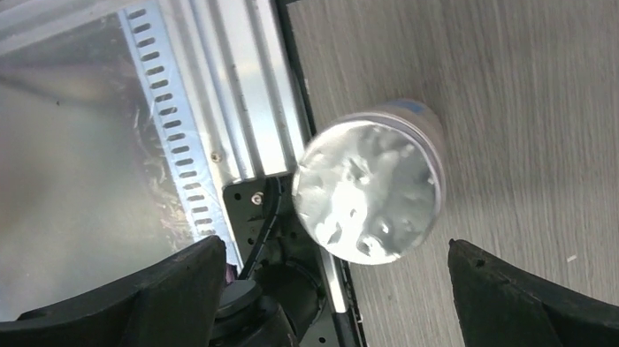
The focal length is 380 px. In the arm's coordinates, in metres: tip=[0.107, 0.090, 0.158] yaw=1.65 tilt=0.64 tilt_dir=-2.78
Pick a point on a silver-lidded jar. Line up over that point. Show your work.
Silver-lidded jar: pixel (369, 183)
Where the gripper would land: (336, 245)
Offset right in the image ≈ 0.013 m
Offset up in the image ≈ 0.026 m
Image right, in the arm's axes = (cos(yaw), sin(yaw)) = (cos(1.65), sin(1.65)) = (-0.079, 0.997)
Image up, in the arm's axes = (-sin(yaw), cos(yaw)) = (-0.997, -0.079)
Move = offset right × image right + offset up × image up = 0.013 × (-0.079, 0.997) + 0.026 × (-0.997, -0.079) = (-0.027, 0.011) m
Goal = tip + move = (0.107, 0.090) + (-0.027, 0.011) = (0.080, 0.101) m
Distance to move = √((-0.027)² + 0.011²) = 0.029 m
Lined up already (within 0.02 m)? 0.029 ≥ 0.02, so no
